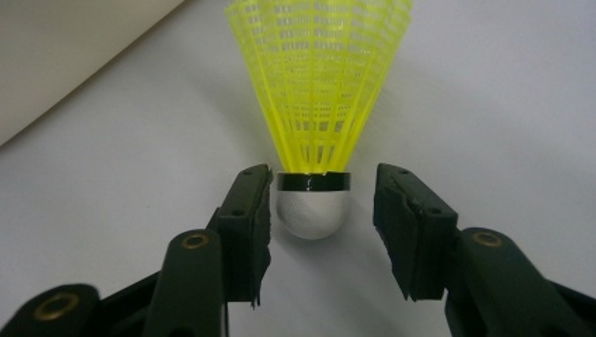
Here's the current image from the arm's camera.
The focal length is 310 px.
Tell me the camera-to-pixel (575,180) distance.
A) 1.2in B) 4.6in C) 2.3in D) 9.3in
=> B
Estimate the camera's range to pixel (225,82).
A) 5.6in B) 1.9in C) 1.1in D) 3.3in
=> A
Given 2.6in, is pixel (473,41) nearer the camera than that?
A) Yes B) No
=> B
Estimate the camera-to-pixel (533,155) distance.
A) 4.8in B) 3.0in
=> A
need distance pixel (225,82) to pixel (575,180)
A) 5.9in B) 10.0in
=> A
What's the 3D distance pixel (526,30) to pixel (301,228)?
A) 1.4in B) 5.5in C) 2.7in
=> B
